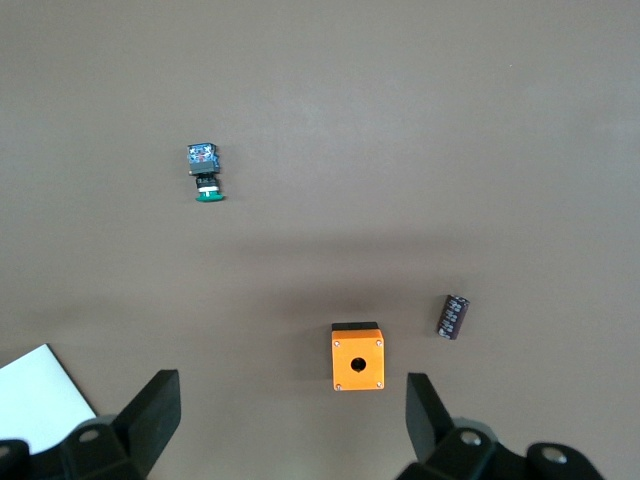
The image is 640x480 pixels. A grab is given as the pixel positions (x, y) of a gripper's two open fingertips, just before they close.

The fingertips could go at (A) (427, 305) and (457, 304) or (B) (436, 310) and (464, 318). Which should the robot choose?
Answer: B

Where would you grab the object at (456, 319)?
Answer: [[441, 339], [460, 289]]

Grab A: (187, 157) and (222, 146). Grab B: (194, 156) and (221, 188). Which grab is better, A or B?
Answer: A

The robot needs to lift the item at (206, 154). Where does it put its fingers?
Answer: [[209, 140], [217, 203]]

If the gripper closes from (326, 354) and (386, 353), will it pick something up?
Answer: Yes

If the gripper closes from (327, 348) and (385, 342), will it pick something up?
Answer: Yes

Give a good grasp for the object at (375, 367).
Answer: [[326, 355], [386, 353]]

